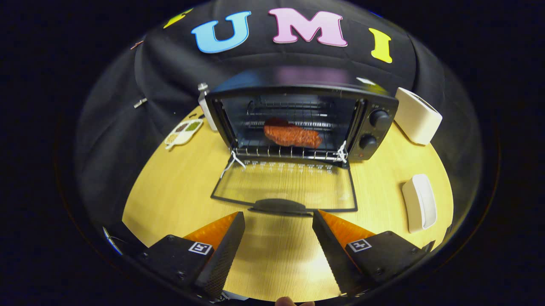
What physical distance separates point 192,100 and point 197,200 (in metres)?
0.746

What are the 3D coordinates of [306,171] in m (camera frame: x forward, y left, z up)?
(0.286, -0.062, -0.029)

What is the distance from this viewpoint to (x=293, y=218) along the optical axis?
0.225 meters

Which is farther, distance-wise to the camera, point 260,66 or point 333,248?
point 260,66

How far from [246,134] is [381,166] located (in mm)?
363

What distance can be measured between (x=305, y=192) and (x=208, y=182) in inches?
8.81

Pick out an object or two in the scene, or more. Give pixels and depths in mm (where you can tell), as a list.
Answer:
- small divided dish [183, 132]: 454 mm
- pale bottle [203, 105]
- black toaster oven [374, 127]: 191 mm
- steak [292, 135]: 236 mm
- wooden table [170, 187]: 311 mm
- white box-shaped appliance [417, 115]

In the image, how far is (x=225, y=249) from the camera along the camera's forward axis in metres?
0.074

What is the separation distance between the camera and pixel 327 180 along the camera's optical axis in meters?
0.266

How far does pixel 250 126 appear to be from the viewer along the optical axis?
36.0cm

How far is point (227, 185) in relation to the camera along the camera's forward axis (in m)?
0.292

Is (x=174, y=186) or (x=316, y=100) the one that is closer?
(x=174, y=186)

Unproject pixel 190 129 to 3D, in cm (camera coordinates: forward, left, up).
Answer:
(45.6, 33.4, 12.9)

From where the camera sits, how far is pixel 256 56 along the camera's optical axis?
0.486 meters

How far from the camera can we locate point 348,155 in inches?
10.31

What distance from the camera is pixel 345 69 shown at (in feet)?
1.584

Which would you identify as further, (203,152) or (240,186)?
(203,152)

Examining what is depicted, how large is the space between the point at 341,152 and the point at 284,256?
0.246 meters
